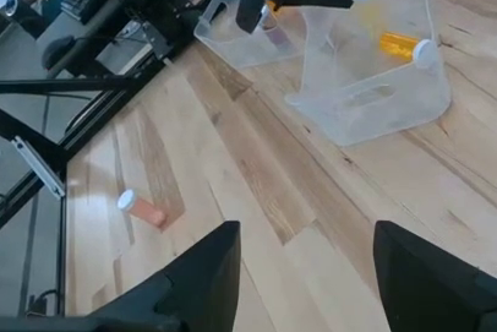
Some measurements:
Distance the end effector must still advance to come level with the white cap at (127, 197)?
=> About 13.5 in.
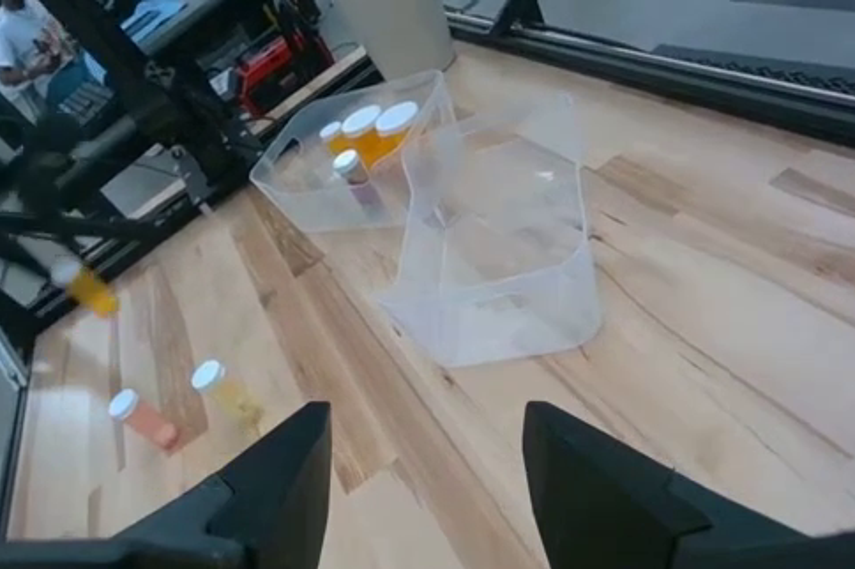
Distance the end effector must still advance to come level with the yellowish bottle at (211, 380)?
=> About 11.7 in.
